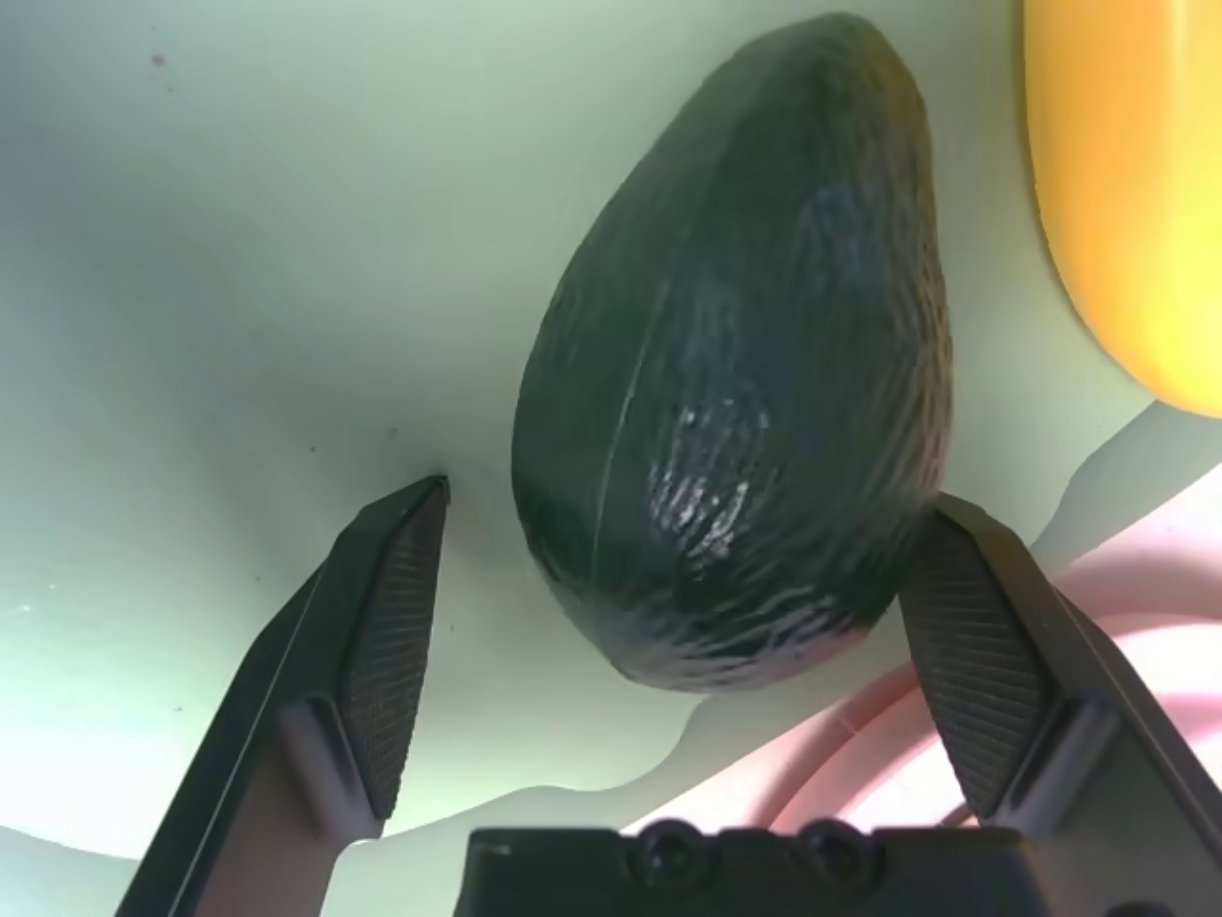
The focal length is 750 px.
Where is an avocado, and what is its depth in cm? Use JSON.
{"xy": [732, 425], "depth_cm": 8.8}
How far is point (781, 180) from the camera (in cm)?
8.9
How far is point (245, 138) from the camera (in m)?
0.11
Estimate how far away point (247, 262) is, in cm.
11.2
